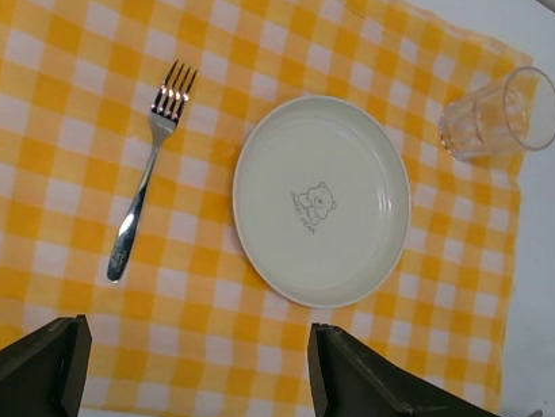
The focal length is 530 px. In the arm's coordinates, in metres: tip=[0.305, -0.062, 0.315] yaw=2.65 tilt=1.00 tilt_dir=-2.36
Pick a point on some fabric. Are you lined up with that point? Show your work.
Fabric: at (83, 29)
Spot straight below the gripper: (55, 310)
Offset right in the image ≈ 0.013 m
Offset up in the image ≈ 0.225 m
Image right, in the arm's axes = (cos(yaw), sin(yaw)) = (cos(2.65), sin(2.65)) = (-0.882, 0.472)
Image up, in the arm's axes = (-sin(yaw), cos(yaw)) = (-0.472, -0.882)
Move = offset right · image right + offset up · image up = 0.013 · (-0.882, 0.472) + 0.225 · (-0.472, -0.882) = (-0.118, -0.192) m
Target = tip + move = (0.305, -0.062) + (-0.118, -0.192) = (0.187, -0.254) m
Length of the move = √((-0.118)² + (-0.192)²) = 0.225 m
Lined up (within 0.02 m)? 0.225 ≥ 0.02, so no
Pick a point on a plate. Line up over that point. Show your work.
Plate: at (320, 191)
Spot straight below the gripper: (55, 310)
Offset right in the image ≈ 0.243 m
Offset up in the image ≈ 0.116 m
Image right, in the arm's axes = (cos(yaw), sin(yaw)) = (cos(2.65), sin(2.65)) = (-0.882, 0.472)
Image up, in the arm's axes = (-sin(yaw), cos(yaw)) = (-0.472, -0.882)
Move = offset right · image right + offset up · image up = 0.243 · (-0.882, 0.472) + 0.116 · (-0.472, -0.882) = (-0.269, 0.012) m
Target = tip + move = (0.305, -0.062) + (-0.269, 0.012) = (0.036, -0.050) m
Length of the move = √((-0.269)² + 0.012²) = 0.269 m
Lined up before moving (within 0.02 m)? 0.269 ≥ 0.02, so no
